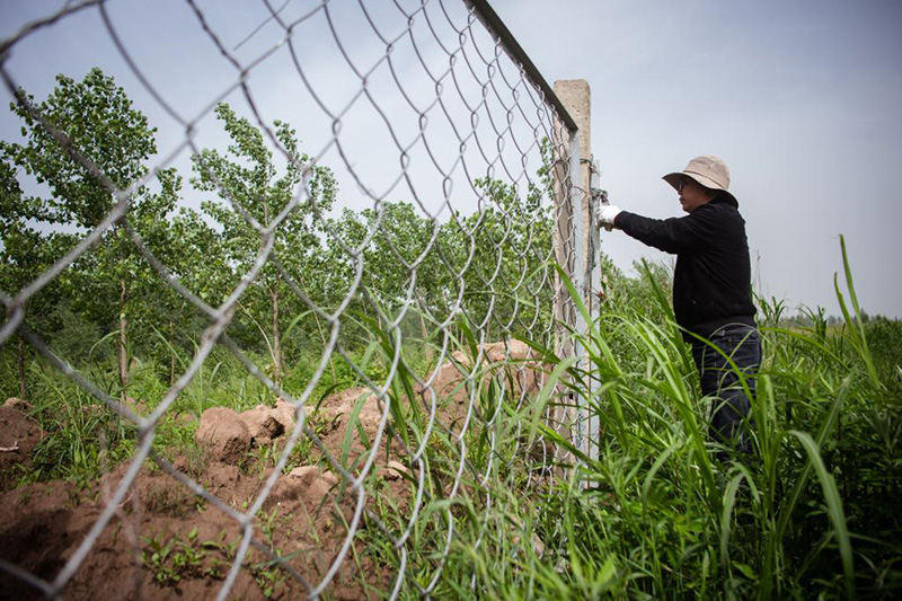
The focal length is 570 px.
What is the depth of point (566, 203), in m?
2.44
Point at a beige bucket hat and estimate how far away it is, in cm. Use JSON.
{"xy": [705, 175], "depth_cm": 313.0}
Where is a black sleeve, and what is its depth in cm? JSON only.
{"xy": [669, 230], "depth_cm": 298.8}
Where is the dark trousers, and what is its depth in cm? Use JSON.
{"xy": [730, 382], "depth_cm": 274.4}
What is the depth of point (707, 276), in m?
3.01
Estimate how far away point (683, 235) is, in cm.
298.2
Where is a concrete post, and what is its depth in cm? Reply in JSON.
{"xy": [582, 241], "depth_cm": 246.2}
